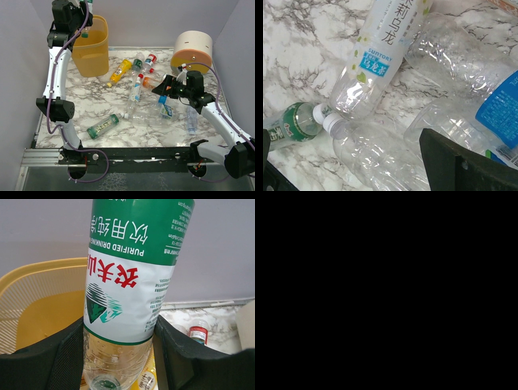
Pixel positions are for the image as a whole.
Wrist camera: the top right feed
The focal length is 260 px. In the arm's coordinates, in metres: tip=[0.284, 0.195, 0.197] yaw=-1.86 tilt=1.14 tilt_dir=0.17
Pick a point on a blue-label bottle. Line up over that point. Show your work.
Blue-label bottle: pixel (517, 105)
Spot straight below the gripper: (464, 126)
Offset right in the picture ≈ 0.065 m
Offset up in the picture ≈ 0.018 m
Picture right, in the arm's axes = (cos(yaw), sin(yaw)) = (cos(-1.86), sin(-1.86)) = (-0.285, -0.958)
Picture up, in the arm's axes = (-sin(yaw), cos(yaw)) = (0.958, -0.285)
Move = offset right * picture right + offset up * picture up = 0.065 * (-0.285, -0.958) + 0.018 * (0.958, -0.285) = (-0.001, -0.067) m
New position = tip + move = (0.284, 0.195) + (-0.001, -0.067) = (0.283, 0.128) m
Distance to move = sqrt((-0.001)^2 + (-0.067)^2) = 0.067 m
Lined up before moving (within 0.02 m)? 0.067 >= 0.02, so no
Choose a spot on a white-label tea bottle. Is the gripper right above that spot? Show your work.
White-label tea bottle: pixel (378, 52)
Spot straight below the gripper: (464, 126)
Offset right in the picture ≈ -0.070 m
Offset up in the picture ≈ 0.085 m
Picture right, in the arm's axes = (cos(yaw), sin(yaw)) = (cos(-1.86), sin(-1.86)) = (-0.285, -0.958)
Picture up, in the arm's axes = (-sin(yaw), cos(yaw)) = (0.958, -0.285)
Move = offset right * picture right + offset up * picture up = -0.070 * (-0.285, -0.958) + 0.085 * (0.958, -0.285) = (0.101, 0.043) m
New position = tip + move = (0.284, 0.195) + (0.101, 0.043) = (0.385, 0.238) m
Distance to move = sqrt(0.101^2 + 0.043^2) = 0.110 m
Lined up (within 0.02 m)? 0.110 >= 0.02, so no
